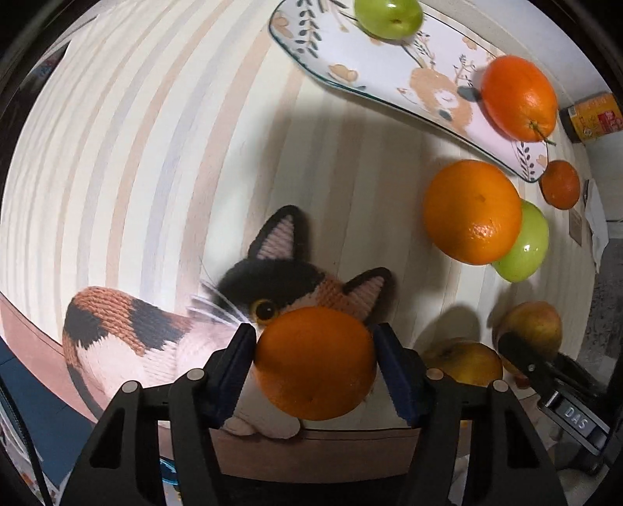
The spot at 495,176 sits 9.5 cm from the camera.
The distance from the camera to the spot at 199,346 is 13.3 cm.
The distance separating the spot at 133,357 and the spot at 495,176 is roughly 25.8 cm.
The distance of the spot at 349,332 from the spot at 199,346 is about 9.7 cm.
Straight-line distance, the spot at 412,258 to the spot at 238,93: 16.0 cm.
